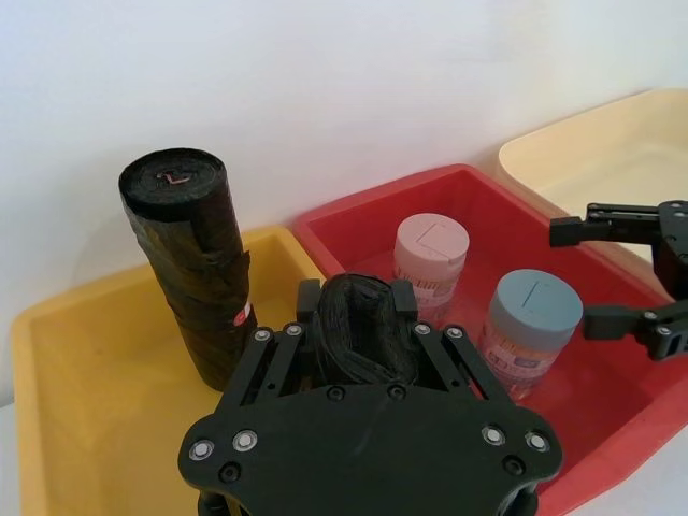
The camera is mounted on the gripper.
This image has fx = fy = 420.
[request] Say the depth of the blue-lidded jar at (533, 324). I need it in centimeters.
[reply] 24.4 cm
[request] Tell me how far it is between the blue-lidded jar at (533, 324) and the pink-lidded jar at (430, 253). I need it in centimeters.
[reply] 8.0 cm
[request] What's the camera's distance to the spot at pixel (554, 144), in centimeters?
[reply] 46.2 cm
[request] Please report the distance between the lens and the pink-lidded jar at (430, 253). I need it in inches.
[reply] 11.4 in
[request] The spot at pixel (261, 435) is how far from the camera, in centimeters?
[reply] 9.9 cm
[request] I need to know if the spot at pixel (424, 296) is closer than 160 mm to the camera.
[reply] Nope
